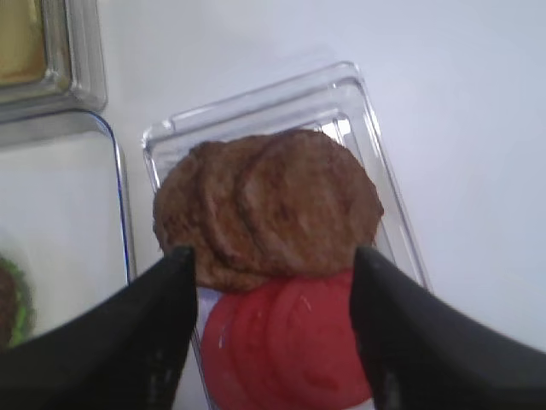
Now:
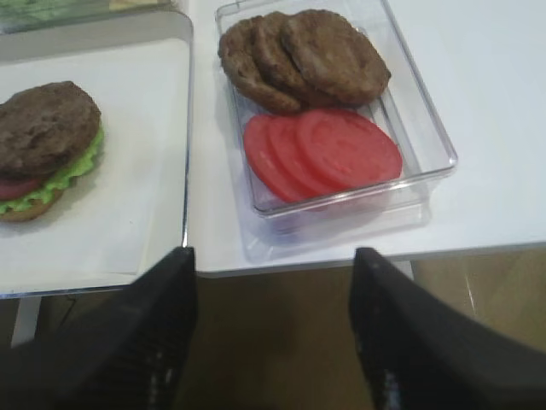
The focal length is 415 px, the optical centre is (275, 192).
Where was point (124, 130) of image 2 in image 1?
[51, 272]
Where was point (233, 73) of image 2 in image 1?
hidden
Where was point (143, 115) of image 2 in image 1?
[71, 250]
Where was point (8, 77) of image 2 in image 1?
out of view
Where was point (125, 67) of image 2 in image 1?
[34, 174]
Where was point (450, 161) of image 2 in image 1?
hidden
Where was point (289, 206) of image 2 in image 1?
out of view
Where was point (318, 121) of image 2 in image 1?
[294, 302]
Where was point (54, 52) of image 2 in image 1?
out of view
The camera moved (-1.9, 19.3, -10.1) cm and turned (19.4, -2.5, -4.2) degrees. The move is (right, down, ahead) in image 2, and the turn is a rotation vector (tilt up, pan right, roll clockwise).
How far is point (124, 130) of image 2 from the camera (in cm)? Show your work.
Same point in image 1: (51, 272)
Lens distortion: small
With the camera's turn undone = (51, 272) rotated by (-19.4, 2.5, 4.2) degrees = (36, 411)
Disparity in y = 411 − 130 = 281 px
Pixels from centre = 411 − 192 = 219 px
Depth = (focal length × move down − pixels from centre × move ahead) / disparity = (415 × 19.3 − 219 × (-10.1)) / 281 = (8009.5 − (-2211.9)) / 281 = 10221.4 / 281 = 36.4 cm
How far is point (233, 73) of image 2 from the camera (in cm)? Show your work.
Same point in image 1: hidden, so can't triangulate
Depth ≈ 29.8 cm
